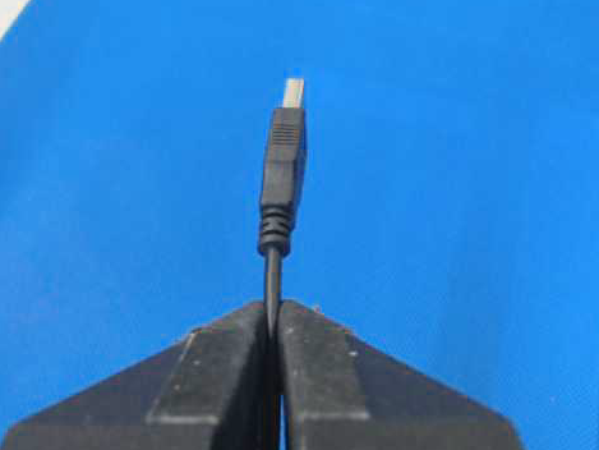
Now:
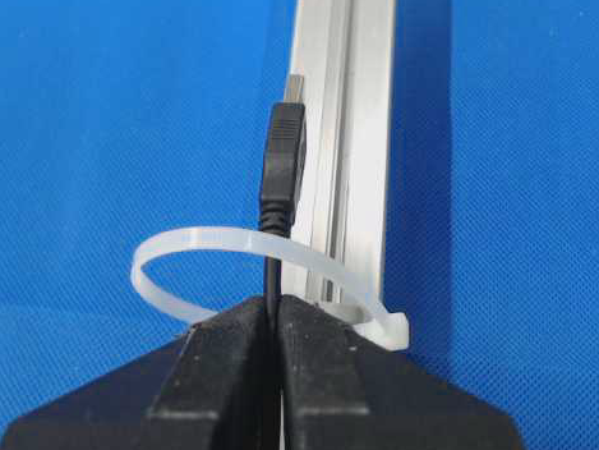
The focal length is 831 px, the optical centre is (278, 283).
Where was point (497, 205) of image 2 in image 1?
out of view
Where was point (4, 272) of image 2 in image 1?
out of view
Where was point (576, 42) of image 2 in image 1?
out of view
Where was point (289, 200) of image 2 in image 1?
moved
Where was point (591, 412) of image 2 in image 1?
out of view
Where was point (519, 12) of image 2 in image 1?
out of view
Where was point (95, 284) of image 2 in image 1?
out of view
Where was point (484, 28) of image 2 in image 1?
out of view
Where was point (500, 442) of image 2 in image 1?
on the gripper
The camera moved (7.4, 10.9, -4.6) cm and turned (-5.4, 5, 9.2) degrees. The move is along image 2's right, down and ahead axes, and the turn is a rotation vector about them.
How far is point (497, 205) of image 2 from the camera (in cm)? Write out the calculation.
Same point in image 1: out of view, so can't triangulate
Depth ≈ 24.8 cm
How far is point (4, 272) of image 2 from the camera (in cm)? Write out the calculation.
Same point in image 1: out of view, so can't triangulate
Depth ≈ 23.7 cm
